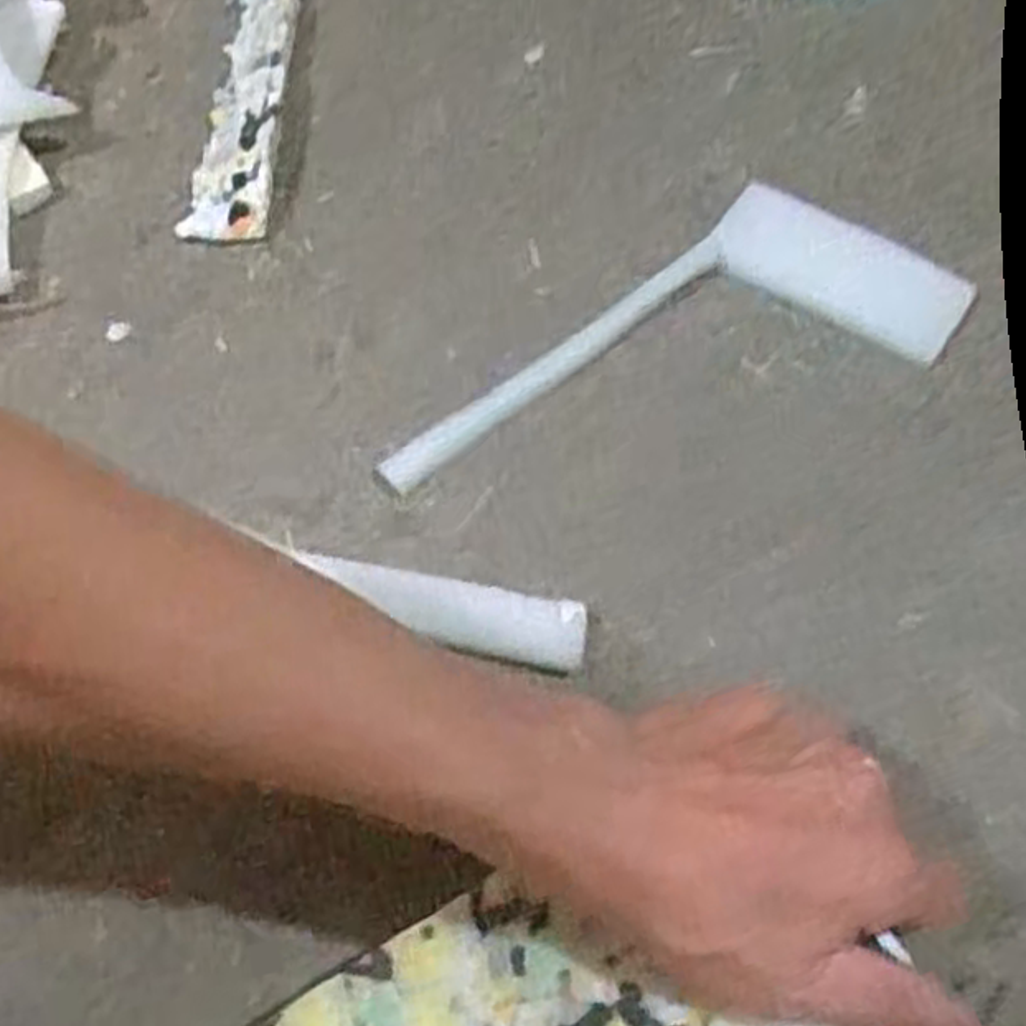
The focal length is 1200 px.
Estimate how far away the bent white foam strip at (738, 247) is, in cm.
53.0
